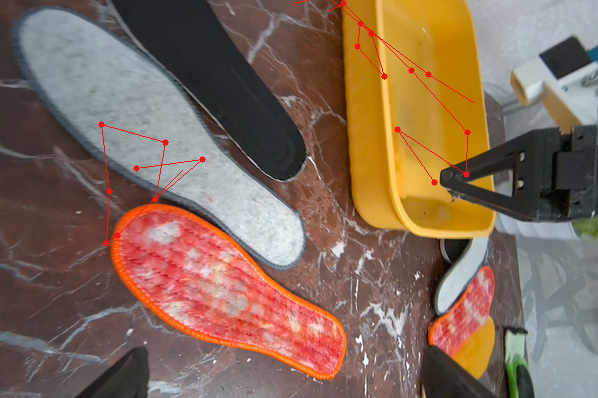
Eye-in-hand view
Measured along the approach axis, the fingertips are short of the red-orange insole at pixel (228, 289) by one hundred eight millimetres.
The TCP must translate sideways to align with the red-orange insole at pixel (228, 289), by forty-eight millimetres left.
